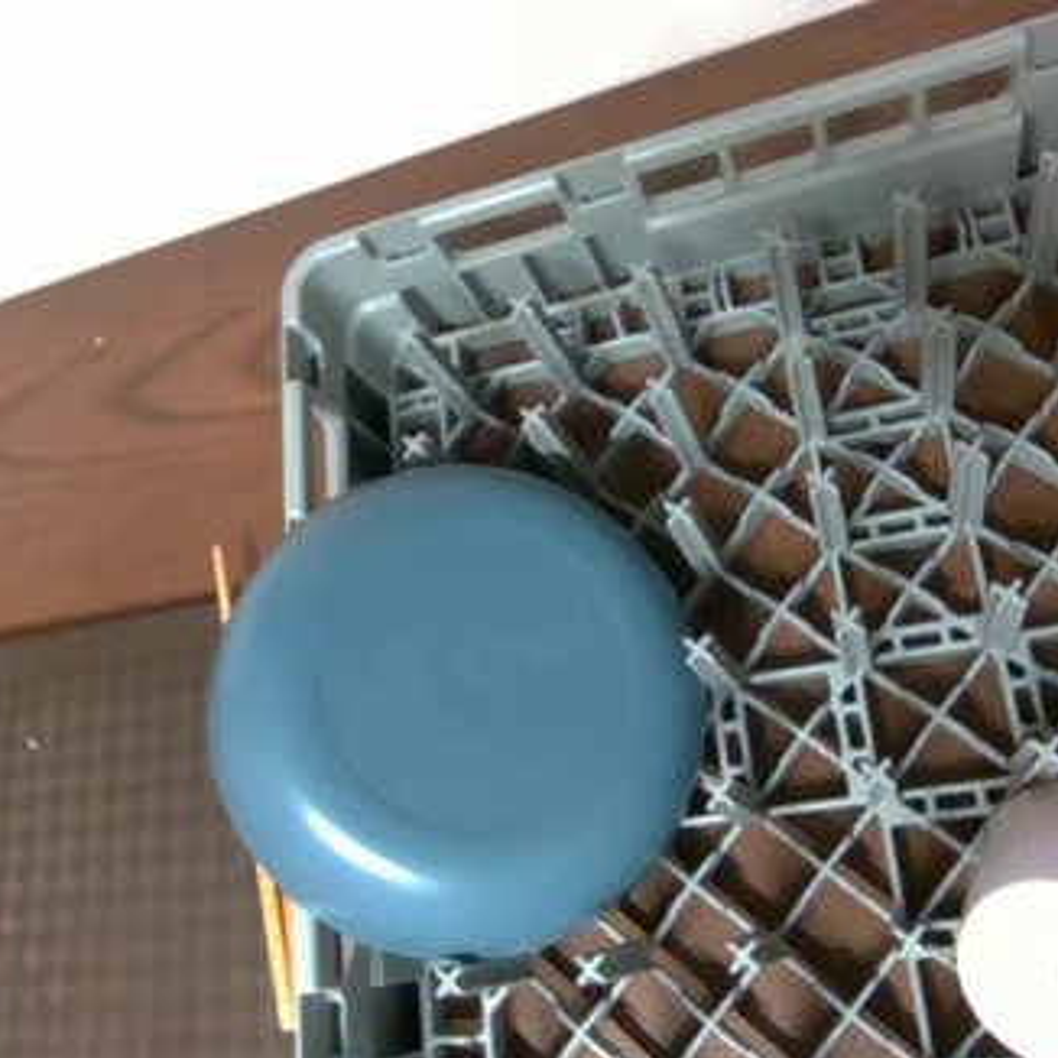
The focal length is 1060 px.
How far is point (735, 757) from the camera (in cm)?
44.4
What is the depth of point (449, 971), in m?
0.45
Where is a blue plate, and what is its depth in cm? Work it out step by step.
Position in the image: (446, 715)
Opposite edges: (302, 521), (613, 904)
Size in the image = sqrt((613 - 302)^2 + (904 - 521)^2) = 493 px
Actual size: about 18.5 cm
Depth = focal length * actual size / size in the image = 1060 * 18.5 / 493 = 39.8 cm
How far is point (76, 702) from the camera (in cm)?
57.5
